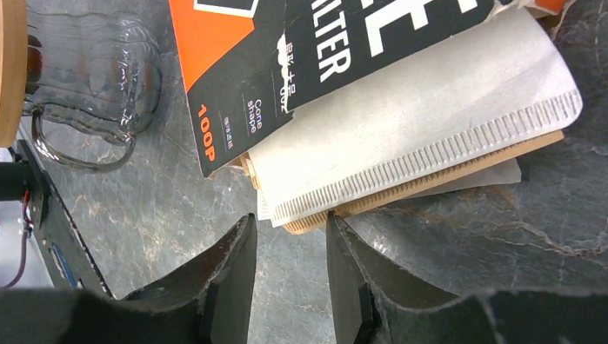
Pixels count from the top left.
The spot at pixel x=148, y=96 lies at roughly 28.6cm from the camera.
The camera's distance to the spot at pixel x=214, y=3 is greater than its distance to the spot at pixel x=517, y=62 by 5.9cm.
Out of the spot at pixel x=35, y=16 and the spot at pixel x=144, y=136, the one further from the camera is the spot at pixel x=144, y=136.
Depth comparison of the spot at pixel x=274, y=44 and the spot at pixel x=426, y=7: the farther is the spot at pixel x=274, y=44.
